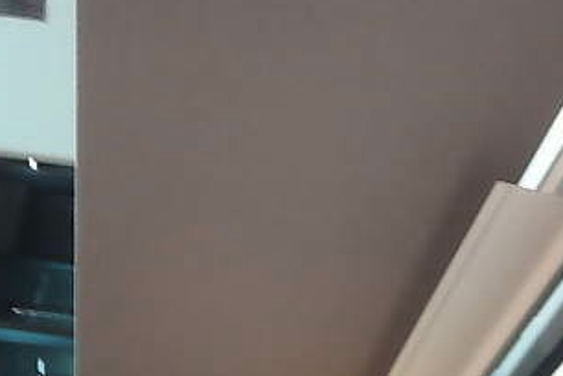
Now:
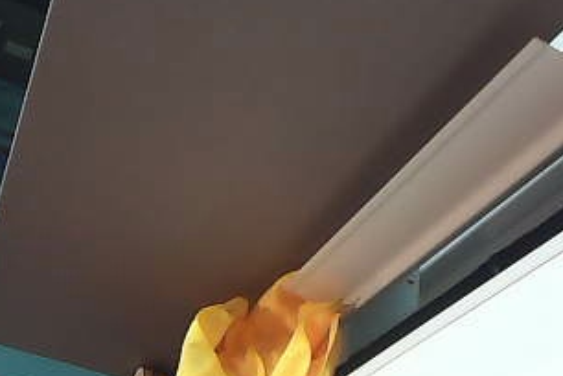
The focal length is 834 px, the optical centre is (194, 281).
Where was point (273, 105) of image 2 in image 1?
[290, 280]
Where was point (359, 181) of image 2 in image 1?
[393, 328]
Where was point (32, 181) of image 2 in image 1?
out of view
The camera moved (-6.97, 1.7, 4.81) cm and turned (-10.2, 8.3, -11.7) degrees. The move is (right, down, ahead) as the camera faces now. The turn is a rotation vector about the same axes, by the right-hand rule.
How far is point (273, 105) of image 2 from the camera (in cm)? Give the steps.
Same point in image 1: (290, 280)
Lens distortion: small
With the camera's turn undone = (290, 280) rotated by (10.2, -8.3, 11.7) degrees = (183, 139)
Disparity in x = 183 - 273 = -90 px
Pixels from centre = 183 - 194 = -11 px
Depth = (focal length * move right - pixels from centre * move ahead) / disparity = (834 * (-6.97) - (-11) * 4.81) / (-90) = (-5812.98 - (-52.91)) / (-90) = -5760.07 / (-90) = 64.0 cm
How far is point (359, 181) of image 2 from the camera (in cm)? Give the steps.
Same point in image 1: (393, 328)
Lens distortion: small
With the camera's turn undone = (393, 328) rotated by (10.2, -8.3, 11.7) degrees = (271, 207)
Disparity in x = 271 - 359 = -88 px
Pixels from centre = 271 - 194 = 77 px
Depth = (focal length * move right - pixels from centre * move ahead) / disparity = (834 * (-6.97) - 77 * 4.81) / (-88) = (-5812.98 - 370.37) / (-88) = -6183.35 / (-88) = 70.3 cm
